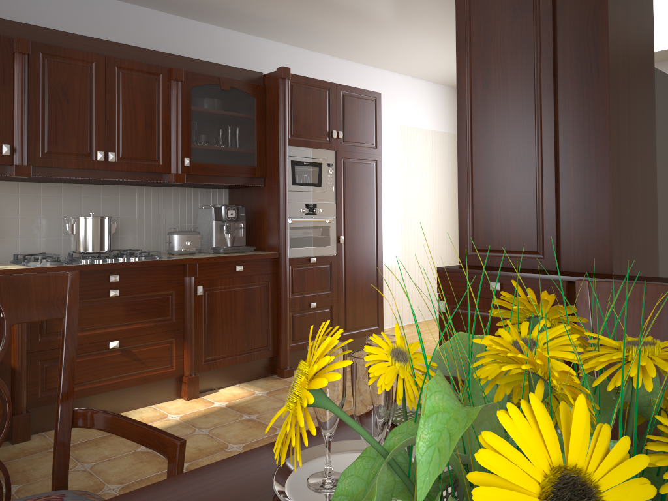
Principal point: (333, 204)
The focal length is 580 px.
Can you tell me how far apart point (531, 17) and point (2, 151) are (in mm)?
2569

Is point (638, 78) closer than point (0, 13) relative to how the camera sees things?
Yes

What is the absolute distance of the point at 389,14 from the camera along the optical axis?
399cm

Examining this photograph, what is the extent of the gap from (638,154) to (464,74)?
871 millimetres

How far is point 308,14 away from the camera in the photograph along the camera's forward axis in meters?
3.97

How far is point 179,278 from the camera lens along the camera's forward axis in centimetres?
332

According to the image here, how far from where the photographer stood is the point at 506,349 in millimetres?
288

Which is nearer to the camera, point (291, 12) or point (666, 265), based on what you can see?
point (666, 265)

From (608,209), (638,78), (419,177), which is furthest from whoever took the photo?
(419,177)

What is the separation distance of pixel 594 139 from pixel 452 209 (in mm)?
3822

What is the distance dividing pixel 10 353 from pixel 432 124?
4.45 metres

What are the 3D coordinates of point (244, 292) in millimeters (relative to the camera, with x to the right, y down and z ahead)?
(-561, 556, 3632)

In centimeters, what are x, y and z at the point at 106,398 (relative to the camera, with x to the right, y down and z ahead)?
(-120, 102, 304)

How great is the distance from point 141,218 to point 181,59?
41.9 inches

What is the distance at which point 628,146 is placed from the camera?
2.51 metres

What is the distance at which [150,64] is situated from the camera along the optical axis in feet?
11.0

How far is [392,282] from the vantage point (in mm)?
5507

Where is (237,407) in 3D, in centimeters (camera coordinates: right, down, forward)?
(-53, 112, 317)

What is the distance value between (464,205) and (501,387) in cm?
256

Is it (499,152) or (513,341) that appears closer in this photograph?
(513,341)

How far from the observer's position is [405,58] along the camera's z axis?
5.11 m

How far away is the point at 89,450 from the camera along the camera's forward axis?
2.59m

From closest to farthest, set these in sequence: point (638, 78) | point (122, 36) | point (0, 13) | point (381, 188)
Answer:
1. point (638, 78)
2. point (0, 13)
3. point (122, 36)
4. point (381, 188)
